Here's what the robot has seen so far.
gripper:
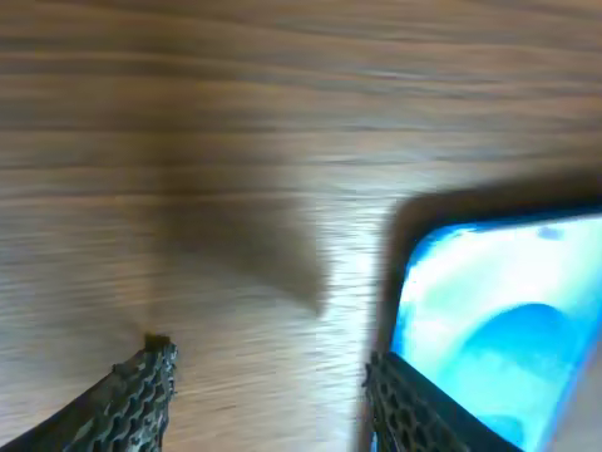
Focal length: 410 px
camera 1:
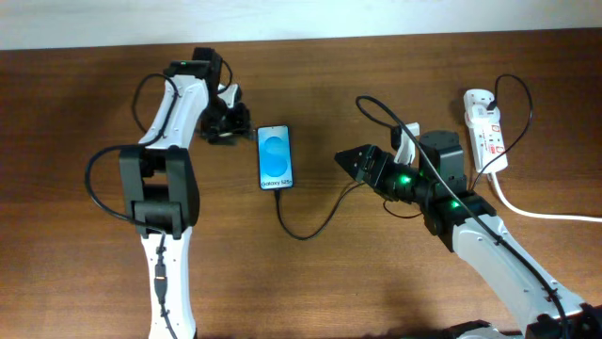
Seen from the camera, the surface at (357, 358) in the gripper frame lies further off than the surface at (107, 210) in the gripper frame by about 4.3 cm.
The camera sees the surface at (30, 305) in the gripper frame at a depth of 7.8 cm.
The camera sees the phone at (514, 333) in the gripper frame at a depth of 12.1 cm.
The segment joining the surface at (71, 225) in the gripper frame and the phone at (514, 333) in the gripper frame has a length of 11.9 cm.
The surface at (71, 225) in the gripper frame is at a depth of 7.4 cm.
